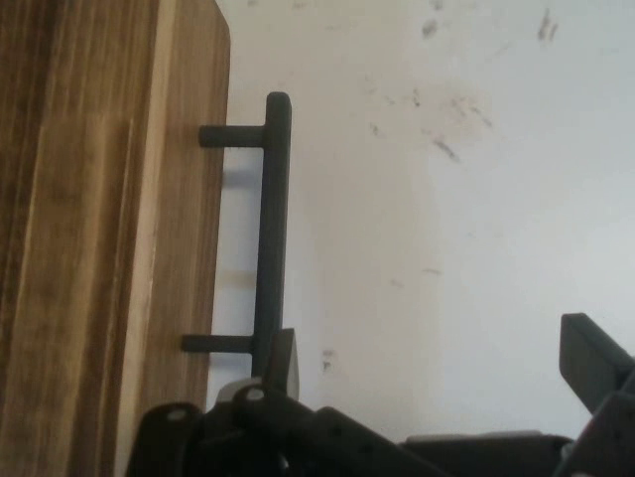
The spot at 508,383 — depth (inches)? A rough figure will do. The spot at 508,383 sits about 15 in away.
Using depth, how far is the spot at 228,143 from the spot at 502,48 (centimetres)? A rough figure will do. 21 cm
